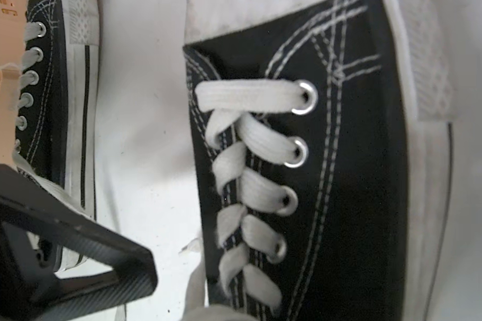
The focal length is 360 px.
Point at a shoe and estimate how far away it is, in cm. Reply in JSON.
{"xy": [54, 125], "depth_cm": 26.8}
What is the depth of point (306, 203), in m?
0.113
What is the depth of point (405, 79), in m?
0.091
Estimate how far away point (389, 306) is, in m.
0.097
